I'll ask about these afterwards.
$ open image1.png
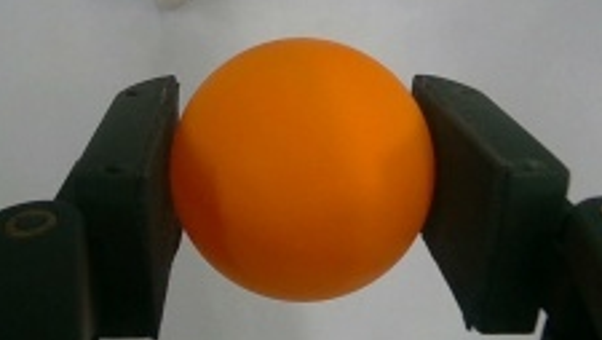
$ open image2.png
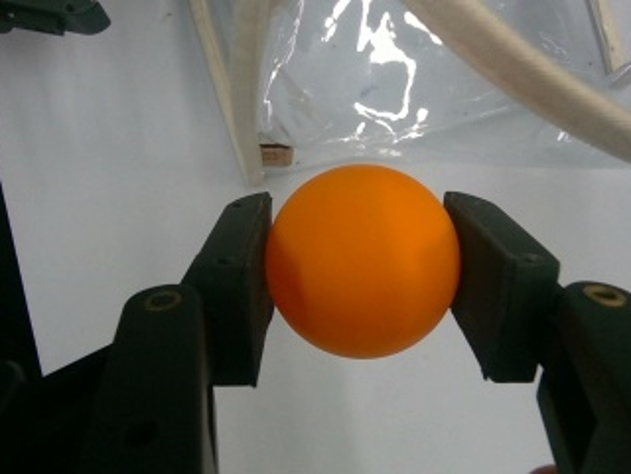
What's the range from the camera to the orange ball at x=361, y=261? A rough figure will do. approx. 85 mm
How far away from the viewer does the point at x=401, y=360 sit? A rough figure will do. approx. 275 mm
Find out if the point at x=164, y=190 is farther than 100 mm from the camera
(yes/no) yes
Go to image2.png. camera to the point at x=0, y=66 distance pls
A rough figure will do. approx. 288 mm
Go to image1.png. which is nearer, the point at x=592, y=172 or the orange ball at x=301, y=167 the orange ball at x=301, y=167
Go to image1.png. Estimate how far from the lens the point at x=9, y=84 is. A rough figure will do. approx. 224 mm
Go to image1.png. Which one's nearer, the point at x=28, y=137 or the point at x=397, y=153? the point at x=397, y=153
